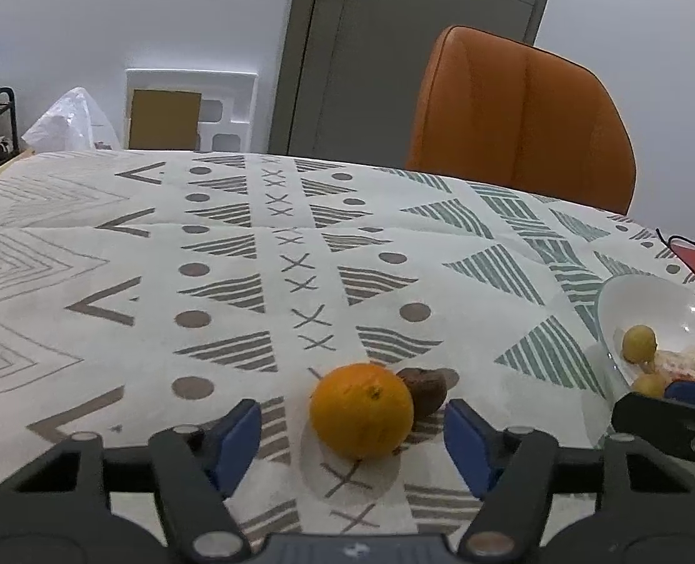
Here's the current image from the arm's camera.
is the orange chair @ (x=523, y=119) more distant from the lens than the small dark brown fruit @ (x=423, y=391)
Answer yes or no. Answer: yes
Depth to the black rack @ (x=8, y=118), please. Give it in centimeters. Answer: Its depth is about 130.9 cm.
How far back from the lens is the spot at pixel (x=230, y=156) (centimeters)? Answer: 41.0 cm or so.
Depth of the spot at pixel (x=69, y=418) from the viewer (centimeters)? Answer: The spot at pixel (x=69, y=418) sits about 16.8 cm away.
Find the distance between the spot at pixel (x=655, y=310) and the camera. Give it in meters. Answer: Estimated at 0.302 m.
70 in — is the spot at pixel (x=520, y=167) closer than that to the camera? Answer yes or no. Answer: yes
